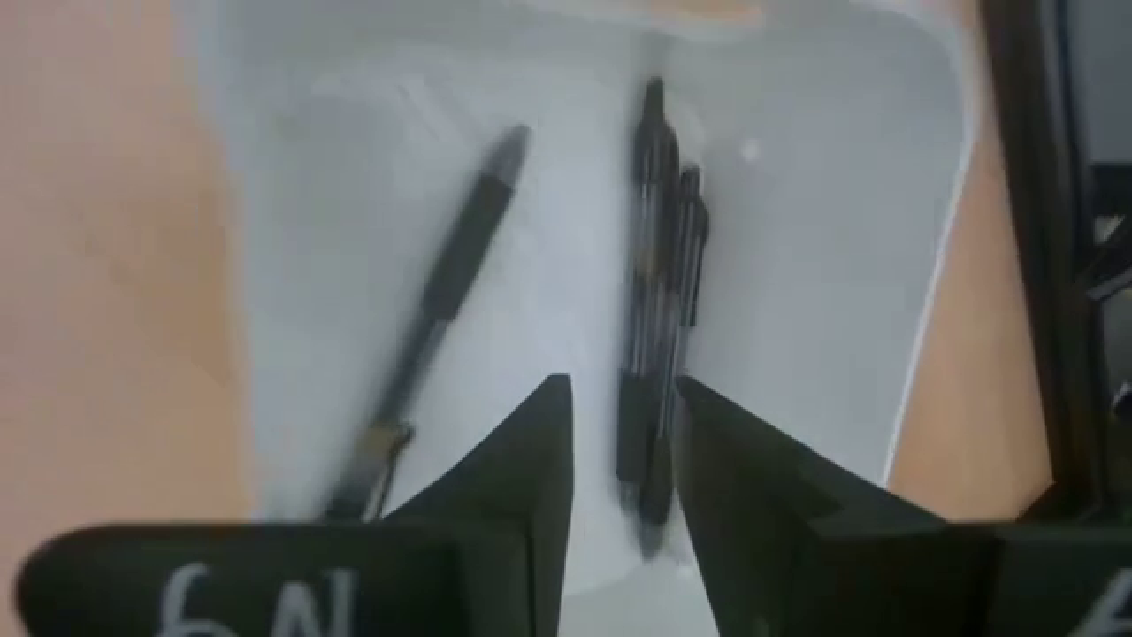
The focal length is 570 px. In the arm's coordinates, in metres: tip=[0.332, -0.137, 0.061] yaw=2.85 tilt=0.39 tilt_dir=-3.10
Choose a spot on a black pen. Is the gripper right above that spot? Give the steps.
Black pen: pixel (359, 494)
Where the gripper would land: (509, 322)
Offset right in the image ≈ -0.049 m
Offset up in the image ≈ -0.050 m
Image right, in the arm's axes = (cos(yaw), sin(yaw)) = (cos(2.85), sin(2.85)) = (-0.958, 0.287)
Image up, in the arm's axes = (-sin(yaw), cos(yaw)) = (-0.287, -0.958)
Move = offset right × image right + offset up × image up = -0.049 × (-0.958, 0.287) + (-0.050) × (-0.287, -0.958) = (0.061, 0.034) m
Target = tip + move = (0.332, -0.137) + (0.061, 0.034) = (0.393, -0.103) m
Distance to move = √(0.061² + 0.034²) = 0.070 m
Lined up (within 0.02 m)? 0.070 ≥ 0.02, so no
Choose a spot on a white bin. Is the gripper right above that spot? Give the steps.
White bin: pixel (367, 91)
Where the gripper would land: (509, 322)
Offset right in the image ≈ -0.039 m
Offset up in the image ≈ 0.066 m
Image right, in the arm's axes = (cos(yaw), sin(yaw)) = (cos(2.85), sin(2.85)) = (-0.958, 0.287)
Image up, in the arm's axes = (-sin(yaw), cos(yaw)) = (-0.287, -0.958)
Move = offset right × image right + offset up × image up = -0.039 × (-0.958, 0.287) + 0.066 × (-0.287, -0.958) = (0.018, -0.074) m
Target = tip + move = (0.332, -0.137) + (0.018, -0.074) = (0.350, -0.211) m
Distance to move = √(0.018² + (-0.074)²) = 0.076 m
Lined up (within 0.02 m)? 0.076 ≥ 0.02, so no
